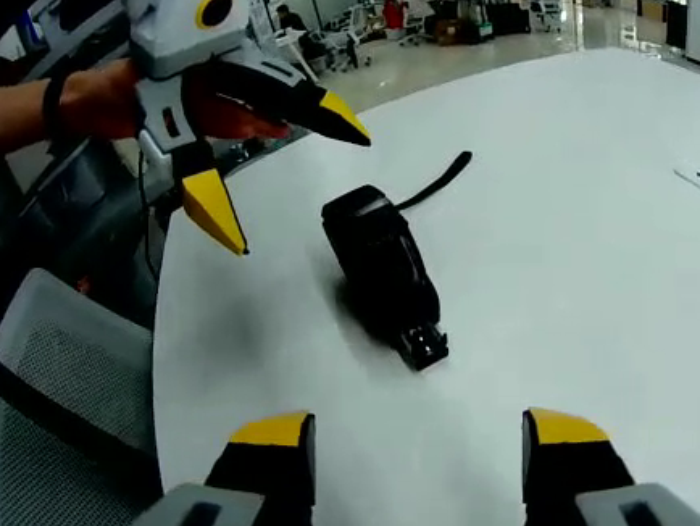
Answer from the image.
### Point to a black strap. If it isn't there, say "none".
column 439, row 181

